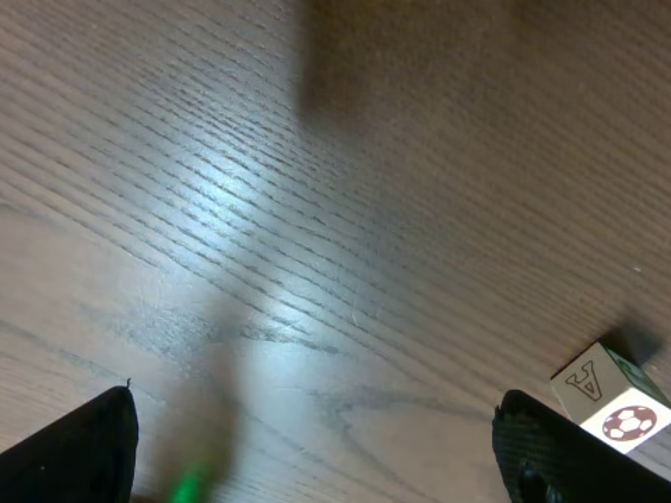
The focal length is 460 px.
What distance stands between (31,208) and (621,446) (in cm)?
27.3

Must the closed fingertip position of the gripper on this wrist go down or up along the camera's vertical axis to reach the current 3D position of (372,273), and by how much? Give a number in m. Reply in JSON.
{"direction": "up", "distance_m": 0.025}

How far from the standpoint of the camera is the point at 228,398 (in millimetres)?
233

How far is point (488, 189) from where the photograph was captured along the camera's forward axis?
17.9 cm

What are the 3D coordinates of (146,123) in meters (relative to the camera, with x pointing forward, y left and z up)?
(0.167, 0.071, 0.048)

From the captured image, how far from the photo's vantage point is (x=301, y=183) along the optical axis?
0.178 m

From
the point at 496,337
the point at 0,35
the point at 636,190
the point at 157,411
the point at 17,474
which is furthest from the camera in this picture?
the point at 157,411

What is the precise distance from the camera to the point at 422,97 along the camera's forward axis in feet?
0.534

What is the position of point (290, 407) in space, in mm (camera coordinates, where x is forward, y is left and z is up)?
(235, 24, -81)

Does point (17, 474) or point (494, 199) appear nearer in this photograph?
point (17, 474)

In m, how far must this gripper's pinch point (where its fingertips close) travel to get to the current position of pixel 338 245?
0.102

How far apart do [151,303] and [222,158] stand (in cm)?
7.9

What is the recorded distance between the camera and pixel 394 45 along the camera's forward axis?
0.155 meters

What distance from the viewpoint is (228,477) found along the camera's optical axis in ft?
0.866

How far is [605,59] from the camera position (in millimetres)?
157

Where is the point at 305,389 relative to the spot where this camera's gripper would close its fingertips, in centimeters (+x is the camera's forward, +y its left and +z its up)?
(13.4, 1.1, -3.6)

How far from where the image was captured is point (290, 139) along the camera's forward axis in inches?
6.68

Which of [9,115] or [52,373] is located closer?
[9,115]

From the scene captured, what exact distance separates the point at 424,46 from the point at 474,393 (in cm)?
16.4

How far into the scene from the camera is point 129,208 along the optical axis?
0.183 metres

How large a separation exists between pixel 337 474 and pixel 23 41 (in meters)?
0.254

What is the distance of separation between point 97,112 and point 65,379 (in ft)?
0.471

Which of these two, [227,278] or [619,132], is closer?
[619,132]

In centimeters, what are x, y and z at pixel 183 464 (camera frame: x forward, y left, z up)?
(25.9, 8.8, -12.4)

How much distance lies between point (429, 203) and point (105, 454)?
140mm

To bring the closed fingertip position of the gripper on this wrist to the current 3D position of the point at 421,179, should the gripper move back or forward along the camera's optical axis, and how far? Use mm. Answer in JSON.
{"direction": "forward", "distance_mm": 82}

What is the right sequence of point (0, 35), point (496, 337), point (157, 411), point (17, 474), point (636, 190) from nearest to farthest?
point (17, 474)
point (0, 35)
point (636, 190)
point (496, 337)
point (157, 411)
